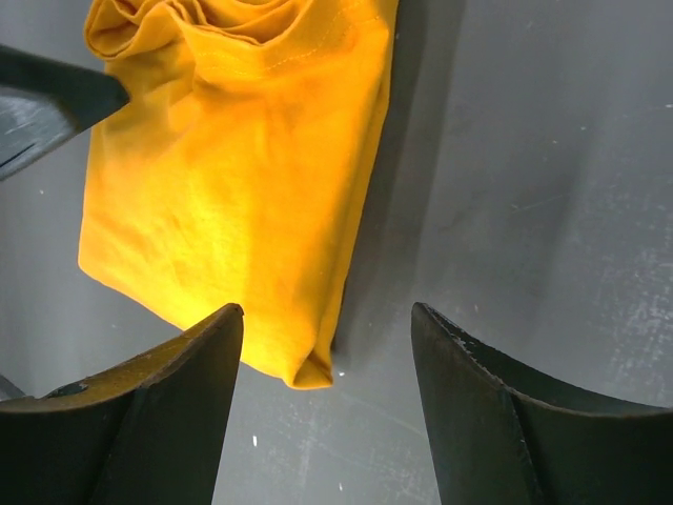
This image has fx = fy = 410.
- excess range of the point at (146, 193) relative to the point at (480, 87) (cm): 4.7
- the point at (187, 177)/the point at (318, 481) farther from lens: point at (318, 481)
- depth at the point at (623, 262) (cm): 14.2
- less depth (the point at (102, 433) vs the point at (151, 133)): point at (102, 433)
- the point at (146, 193) distance from the point at (102, 433) (cm): 16.3
- the point at (623, 262) distance from the point at (187, 177) (cm): 17.1
